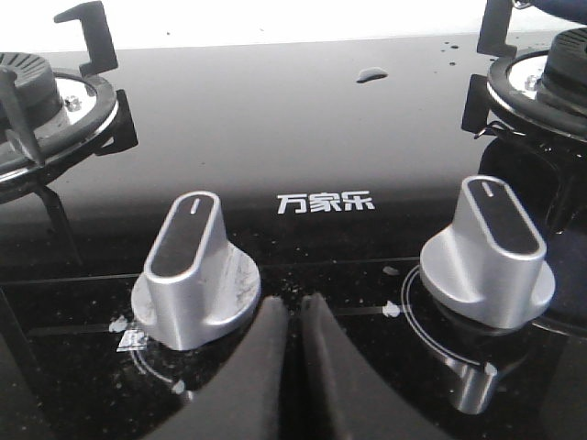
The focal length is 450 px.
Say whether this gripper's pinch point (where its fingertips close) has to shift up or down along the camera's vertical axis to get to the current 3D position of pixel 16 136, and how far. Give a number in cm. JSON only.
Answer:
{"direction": "up", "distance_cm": 6.8}

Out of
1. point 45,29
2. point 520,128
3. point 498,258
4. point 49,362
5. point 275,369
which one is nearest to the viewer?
point 275,369

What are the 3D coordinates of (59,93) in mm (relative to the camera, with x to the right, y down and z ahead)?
(-160, -74, 312)

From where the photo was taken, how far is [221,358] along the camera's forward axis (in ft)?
0.504

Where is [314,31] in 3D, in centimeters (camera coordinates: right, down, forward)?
(2.3, -19.8, 52.7)

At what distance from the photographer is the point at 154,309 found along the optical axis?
13.3 cm

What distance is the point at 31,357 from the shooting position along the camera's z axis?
0.519 ft

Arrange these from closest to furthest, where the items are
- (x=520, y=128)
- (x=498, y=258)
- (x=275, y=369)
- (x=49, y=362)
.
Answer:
(x=275, y=369) → (x=498, y=258) → (x=49, y=362) → (x=520, y=128)

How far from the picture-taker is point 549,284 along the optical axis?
0.464ft

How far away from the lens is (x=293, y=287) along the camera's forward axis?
18.0 centimetres

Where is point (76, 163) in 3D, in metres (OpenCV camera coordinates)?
(-0.128, -0.022, 0.269)

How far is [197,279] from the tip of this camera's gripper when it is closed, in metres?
0.032

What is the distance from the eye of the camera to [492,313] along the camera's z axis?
139mm

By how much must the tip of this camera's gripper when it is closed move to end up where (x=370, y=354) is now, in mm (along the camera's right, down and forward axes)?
(26, 18, 36)

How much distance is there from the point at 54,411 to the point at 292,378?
0.285 feet

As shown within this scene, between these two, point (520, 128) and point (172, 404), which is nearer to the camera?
point (172, 404)

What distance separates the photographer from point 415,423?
0.065m

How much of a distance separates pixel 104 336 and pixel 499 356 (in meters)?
0.137

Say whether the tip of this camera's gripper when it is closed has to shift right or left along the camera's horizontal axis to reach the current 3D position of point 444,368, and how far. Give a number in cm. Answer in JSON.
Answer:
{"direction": "right", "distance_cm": 4.9}

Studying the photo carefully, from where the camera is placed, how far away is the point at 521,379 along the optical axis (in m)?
0.143

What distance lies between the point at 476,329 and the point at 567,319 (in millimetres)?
33

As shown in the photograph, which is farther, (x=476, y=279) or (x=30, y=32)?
(x=30, y=32)

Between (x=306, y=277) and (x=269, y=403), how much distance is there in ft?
0.381

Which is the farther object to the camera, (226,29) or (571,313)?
(226,29)

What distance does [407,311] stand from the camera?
16.7 cm

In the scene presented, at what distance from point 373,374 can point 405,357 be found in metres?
0.079

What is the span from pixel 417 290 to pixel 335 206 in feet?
0.209
